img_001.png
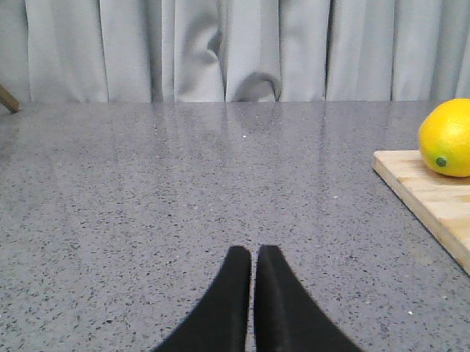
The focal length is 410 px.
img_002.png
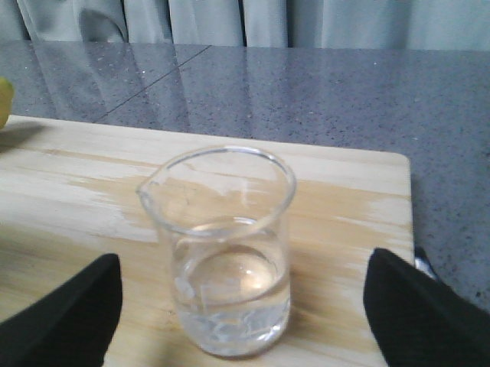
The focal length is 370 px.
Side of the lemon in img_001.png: right.
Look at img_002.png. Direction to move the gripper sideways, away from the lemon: right.
